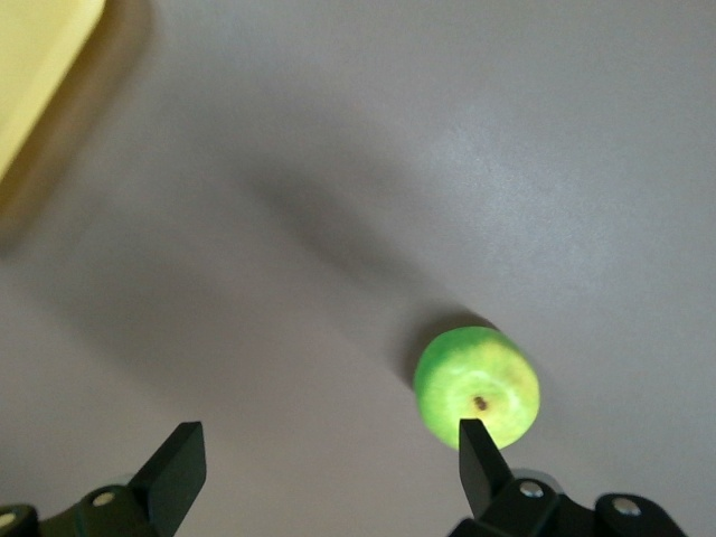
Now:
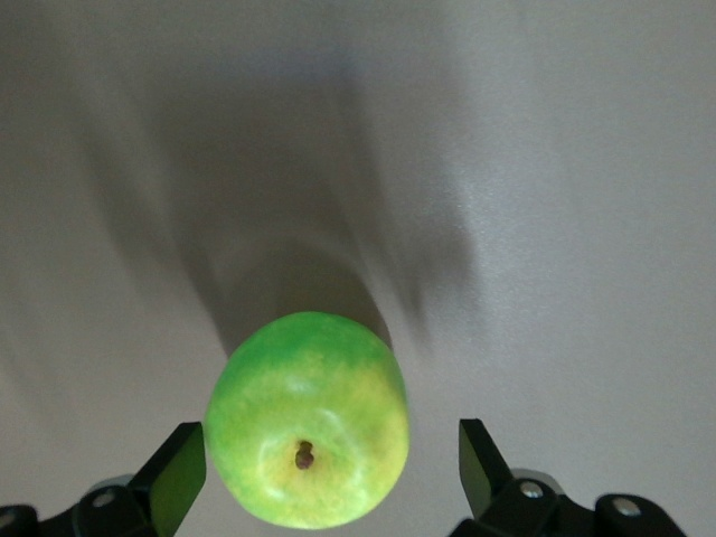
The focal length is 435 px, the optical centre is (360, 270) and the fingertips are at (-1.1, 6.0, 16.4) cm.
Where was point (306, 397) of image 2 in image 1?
[462, 370]
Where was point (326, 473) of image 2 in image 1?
[497, 407]
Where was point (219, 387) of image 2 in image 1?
[418, 392]
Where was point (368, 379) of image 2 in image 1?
[488, 347]
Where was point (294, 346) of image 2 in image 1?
[442, 351]
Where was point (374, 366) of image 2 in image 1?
[488, 339]
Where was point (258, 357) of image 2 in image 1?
[429, 366]
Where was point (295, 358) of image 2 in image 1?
[446, 356]
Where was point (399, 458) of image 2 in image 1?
[531, 379]
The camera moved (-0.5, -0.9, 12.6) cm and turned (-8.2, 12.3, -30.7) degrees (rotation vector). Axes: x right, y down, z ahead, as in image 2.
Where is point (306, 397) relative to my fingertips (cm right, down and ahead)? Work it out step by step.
Same point in image 1: (462, 370)
Lens distortion: small
With the camera's turn undone = (462, 370) rotated by (8.2, -12.3, 30.7) degrees = (323, 320)
Disparity in y = 320 - 397 = -77 px
Pixels from centre = 320 - 270 = 50 px
Depth = (focal length * move down - pixels from centre * move ahead) / disparity = (435 * (-0.9) - 50 * 12.6) / (-77) = (-391.5 - 630) / (-77) = -1021.5 / (-77) = 13.3 cm
Right of the camera = (x - centre x) * depth / focal length = (306 - 360) * 13.3 / 435 = -1.7 cm
Down from the camera = (y - centre y) * depth / focal length = (397 - 270) * 13.3 / 435 = 3.9 cm
Offset = (right, down, depth) - fingertips = (-1.7, 3.9, 13.3) - (-1.1, 6.0, 16.4) = (-0.6, -2.1, -3.1) cm
Between the fingers? no
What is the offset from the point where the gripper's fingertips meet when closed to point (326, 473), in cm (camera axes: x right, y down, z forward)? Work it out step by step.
Same point in image 1: (497, 407)
Lens distortion: small
With the camera's turn undone = (497, 407) rotated by (8.2, -12.3, 30.7) degrees = (334, 364)
Disparity in y = 364 - 473 = -109 px
Pixels from centre = 364 - 270 = 94 px
Depth = (focal length * move down - pixels from centre * move ahead) / disparity = (435 * (-0.9) - 94 * 12.6) / (-109) = (-391.5 - 1184.4) / (-109) = -1575.9 / (-109) = 14.5 cm
Right of the camera = (x - centre x) * depth / focal length = (326 - 360) * 14.5 / 435 = -1.1 cm
Down from the camera = (y - centre y) * depth / focal length = (473 - 270) * 14.5 / 435 = 6.8 cm
Offset = (right, down, depth) - fingertips = (-1.1, 6.8, 14.5) - (-1.1, 6.0, 16.4) = (0.0, 0.8, -1.9) cm
Between the fingers? yes
